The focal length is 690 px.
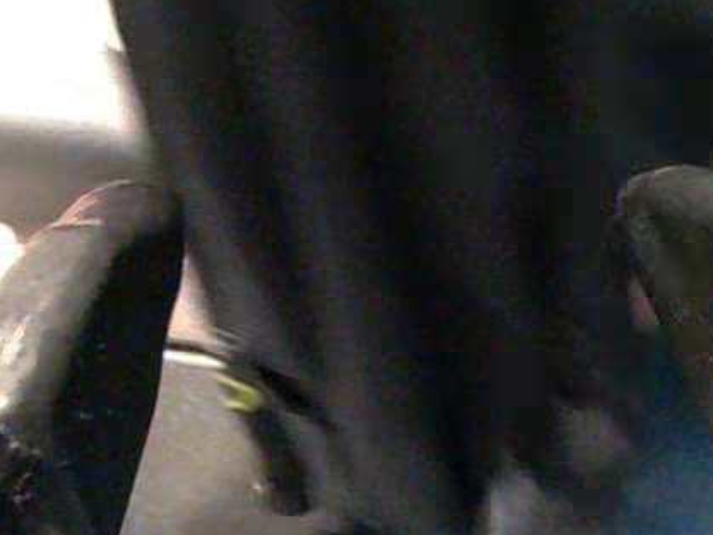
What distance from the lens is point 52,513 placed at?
0.211ft

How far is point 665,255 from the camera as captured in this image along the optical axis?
90 mm

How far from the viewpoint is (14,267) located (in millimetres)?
70

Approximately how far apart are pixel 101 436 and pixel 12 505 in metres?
0.011

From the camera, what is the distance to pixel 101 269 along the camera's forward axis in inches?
2.77

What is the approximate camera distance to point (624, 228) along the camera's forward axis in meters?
0.099

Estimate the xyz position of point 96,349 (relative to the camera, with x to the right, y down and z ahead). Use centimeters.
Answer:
(-2.5, 0.8, 6.8)

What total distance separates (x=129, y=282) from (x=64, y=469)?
1.9 centimetres

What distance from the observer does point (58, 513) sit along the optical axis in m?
0.065

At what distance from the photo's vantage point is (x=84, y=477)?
6.7 cm

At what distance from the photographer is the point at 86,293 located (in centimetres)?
6.8

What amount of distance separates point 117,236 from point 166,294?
0.014 metres

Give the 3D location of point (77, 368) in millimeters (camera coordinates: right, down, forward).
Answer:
(-25, 9, 65)

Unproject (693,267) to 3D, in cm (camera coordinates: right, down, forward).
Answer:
(4.2, 0.0, 8.4)

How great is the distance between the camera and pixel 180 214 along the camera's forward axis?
0.090 m
